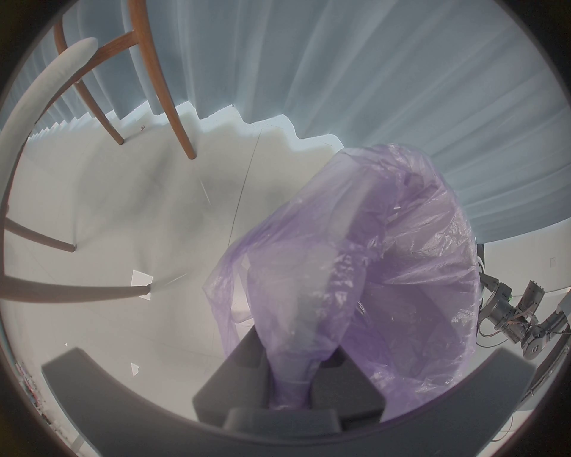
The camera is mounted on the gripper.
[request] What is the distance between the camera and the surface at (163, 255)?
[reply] It's 0.358 m away.
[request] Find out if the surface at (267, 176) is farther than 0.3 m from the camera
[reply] Yep
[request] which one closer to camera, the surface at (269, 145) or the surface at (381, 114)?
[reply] It looks like the surface at (381, 114) is nearer.
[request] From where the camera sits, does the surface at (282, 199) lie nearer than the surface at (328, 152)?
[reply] Yep
